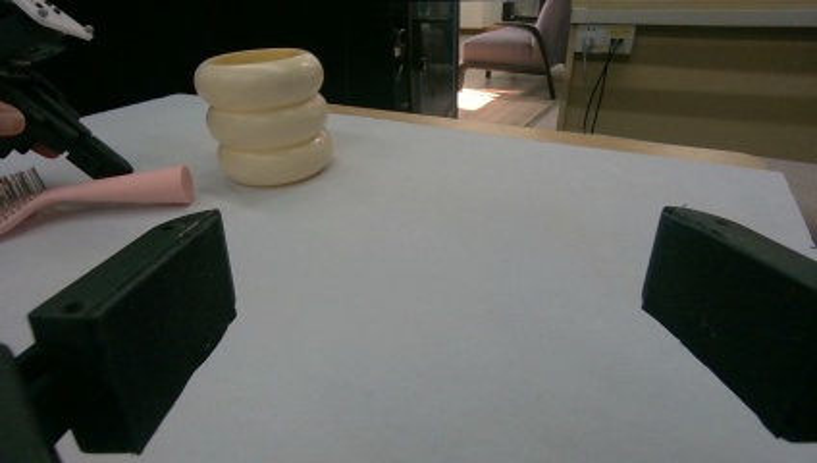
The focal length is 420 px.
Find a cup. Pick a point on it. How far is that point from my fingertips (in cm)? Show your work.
Where the fingertips would meet: at (440, 256), depth ≈ 11.2 cm
Cup: at (257, 83), depth ≈ 31.2 cm
Ahead = object depth - fingertip depth = 31.2 - 11.2 = 20.0 cm
Right of the fingertips ≈ -12.1 cm
Down from the fingertips ≈ -11.7 cm
Straight-line distance = √(ahead² + right² + down²) = √(20.0² + (-12.1)² + (-11.7)²) = 26.1 cm
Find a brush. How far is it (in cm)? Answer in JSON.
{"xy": [155, 188], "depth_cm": 32.3}
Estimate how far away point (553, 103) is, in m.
3.017
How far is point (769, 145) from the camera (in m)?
1.234
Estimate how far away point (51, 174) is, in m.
0.409
